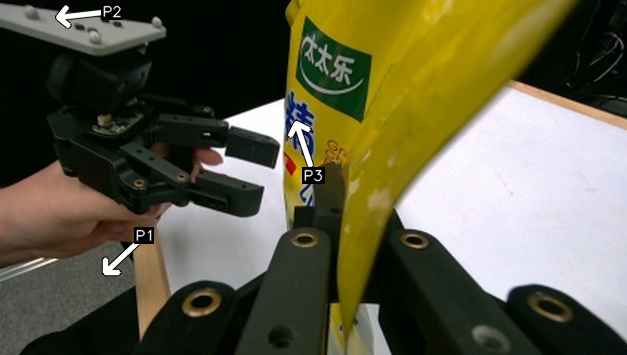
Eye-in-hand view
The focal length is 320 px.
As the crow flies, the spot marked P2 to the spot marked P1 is 1170 mm.
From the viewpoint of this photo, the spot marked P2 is 174 mm away.
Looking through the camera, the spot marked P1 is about 1102 mm away.
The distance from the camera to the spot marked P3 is 148 mm.
